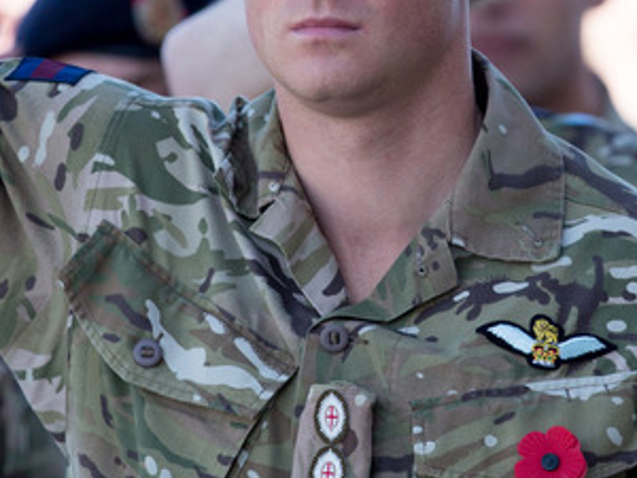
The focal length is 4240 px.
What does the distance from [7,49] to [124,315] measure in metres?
6.72

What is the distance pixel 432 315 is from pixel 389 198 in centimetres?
30

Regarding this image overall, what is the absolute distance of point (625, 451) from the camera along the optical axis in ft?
19.3

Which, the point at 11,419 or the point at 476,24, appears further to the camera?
the point at 476,24

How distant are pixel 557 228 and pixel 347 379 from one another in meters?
0.44

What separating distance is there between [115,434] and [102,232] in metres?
0.30

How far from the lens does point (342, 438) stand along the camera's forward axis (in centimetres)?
590

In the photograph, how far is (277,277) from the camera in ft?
20.3

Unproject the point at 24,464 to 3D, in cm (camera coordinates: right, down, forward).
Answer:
(-62, 47, 889)

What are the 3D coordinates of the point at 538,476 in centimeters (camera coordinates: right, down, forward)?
(30, 33, 582)

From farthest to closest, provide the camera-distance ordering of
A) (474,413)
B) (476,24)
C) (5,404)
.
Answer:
(476,24)
(5,404)
(474,413)

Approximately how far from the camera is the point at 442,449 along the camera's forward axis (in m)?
5.87

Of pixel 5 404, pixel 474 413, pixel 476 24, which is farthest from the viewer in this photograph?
pixel 476 24

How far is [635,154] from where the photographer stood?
915cm

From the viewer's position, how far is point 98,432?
20.2 feet

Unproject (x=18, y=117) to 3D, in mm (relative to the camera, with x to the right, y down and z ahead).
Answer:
(-447, -180, 6312)

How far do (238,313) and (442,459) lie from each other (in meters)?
0.43

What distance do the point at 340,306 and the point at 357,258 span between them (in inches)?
6.8

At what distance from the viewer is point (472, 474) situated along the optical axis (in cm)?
584

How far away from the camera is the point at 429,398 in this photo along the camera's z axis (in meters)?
5.93

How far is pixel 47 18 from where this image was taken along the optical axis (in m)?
11.1

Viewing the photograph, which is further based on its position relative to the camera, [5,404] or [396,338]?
[5,404]

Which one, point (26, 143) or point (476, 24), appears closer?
point (26, 143)
